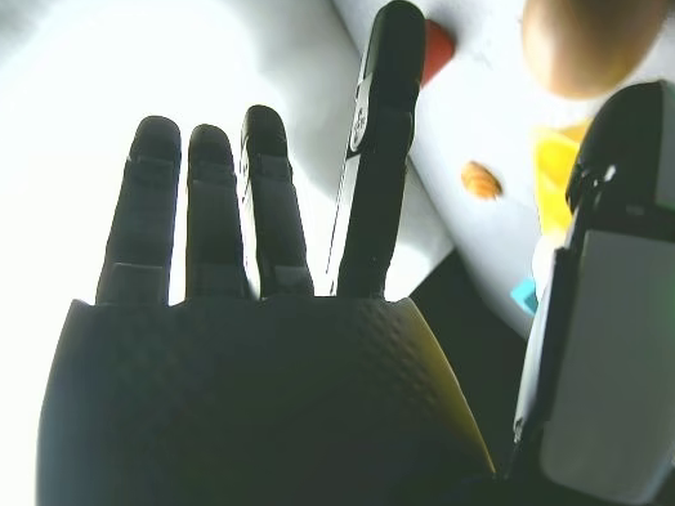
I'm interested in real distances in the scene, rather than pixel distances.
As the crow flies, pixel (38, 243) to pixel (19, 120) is 0.101m.
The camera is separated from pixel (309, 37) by 0.358m.
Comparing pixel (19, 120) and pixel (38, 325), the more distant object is pixel (38, 325).
